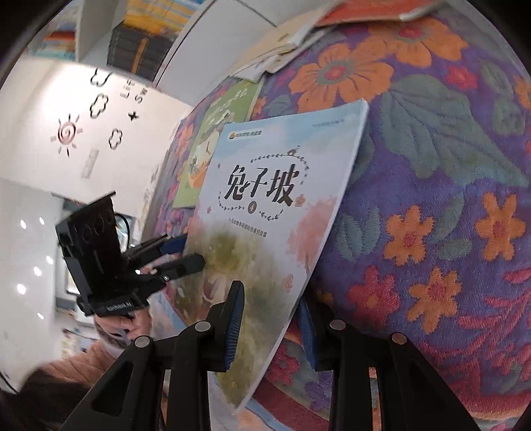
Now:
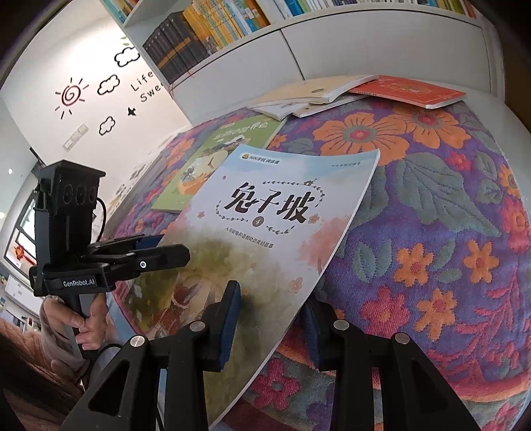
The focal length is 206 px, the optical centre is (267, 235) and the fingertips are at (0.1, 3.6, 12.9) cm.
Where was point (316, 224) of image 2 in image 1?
[302, 209]
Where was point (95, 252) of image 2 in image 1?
[128, 266]
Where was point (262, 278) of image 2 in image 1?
[261, 271]
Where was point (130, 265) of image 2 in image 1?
[157, 278]
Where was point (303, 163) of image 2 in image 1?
[283, 127]
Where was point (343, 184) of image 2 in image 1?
[328, 152]
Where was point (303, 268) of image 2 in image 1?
[293, 263]
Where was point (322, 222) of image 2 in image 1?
[307, 206]
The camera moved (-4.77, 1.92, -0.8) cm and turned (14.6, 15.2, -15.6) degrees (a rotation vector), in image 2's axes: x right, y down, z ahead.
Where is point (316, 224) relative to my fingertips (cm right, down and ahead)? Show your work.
In image 1: (302, 209)
Lens distortion: small
With the camera's turn undone = (302, 209) rotated by (-14.6, -15.2, 15.6) degrees = (246, 264)
Parallax in x = 246 - 316 = -70 px
Pixels from centre = 246 - 267 = -21 px
Depth = (focal length × move right - pixels from centre × move ahead) / parallax = (206 × (-4.77) - (-21) × (-0.8)) / (-70) = (-982.62 - 16.8) / (-70) = -999.42 / (-70) = 14.3 cm
Right of the camera = (x - centre x) × depth / focal length = (316 - 267) × 14.3 / 206 = 3.4 cm
Down from the camera = (y - centre y) × depth / focal length = (224 - 235) × 14.3 / 206 = -0.8 cm
Offset = (right, down, depth) - fingertips = (3.4, -0.8, 14.3) - (0.1, 3.6, 12.9) = (3.3, -4.4, 1.4) cm
Between the fingers? no
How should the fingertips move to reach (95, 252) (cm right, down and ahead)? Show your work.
In image 1: (128, 266)
Lens distortion: too large to triangulate
Depth ≈ 15.0 cm
Right of the camera ≈ -17.1 cm
Down from the camera ≈ 1.7 cm
Offset = (right, down, depth) - fingertips = (-17.1, 1.7, 15.0) - (0.1, 3.6, 12.9) = (-17.2, -1.9, 2.1) cm
Between the fingers? no
